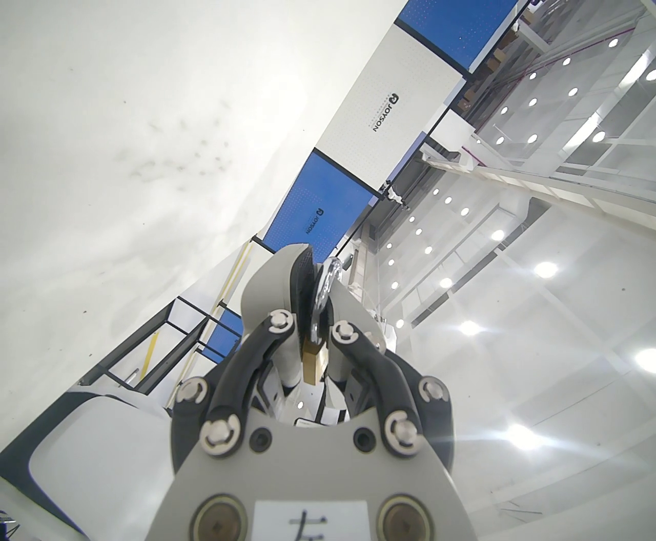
Give me the depth of the surface at (x=369, y=153). (Unit: m)
2.77
From where this photo was taken, how far away is the surface at (x=78, y=255) in m?
0.14
From where this photo was taken, how far away is the surface at (x=449, y=78) in m?
2.25
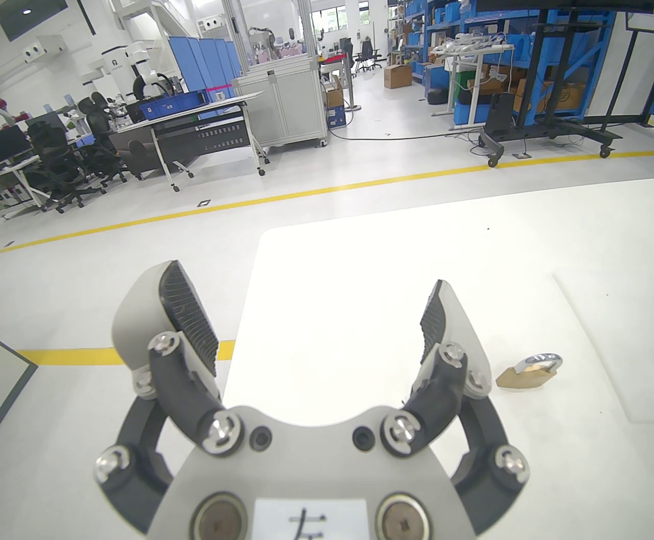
Give me the depth of the surface at (x=317, y=160). (Unit: m)
2.56
From where this photo was taken, how far away is the surface at (x=495, y=22) in m?
2.64
From where this photo was taken, how far away is the surface at (x=402, y=178) in m?
2.00
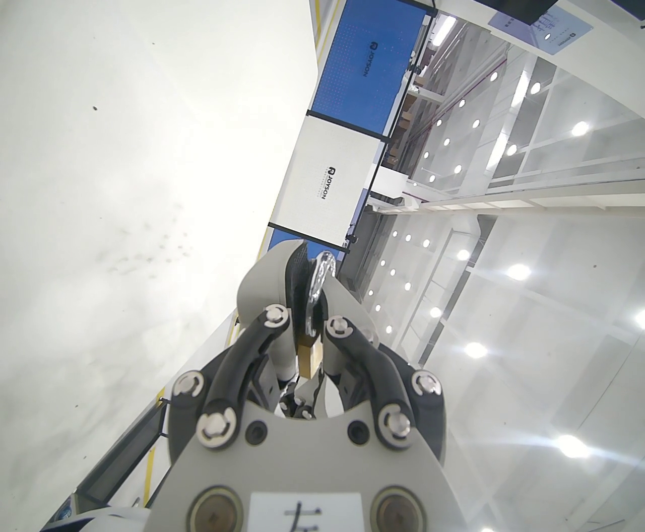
Give me the depth of the surface at (x=330, y=116). (Unit: m)
2.75
From where this photo was taken, how far away is the surface at (x=360, y=166) in m?
2.87
From where this photo was taken, how far away is the surface at (x=564, y=421) in m?
5.39
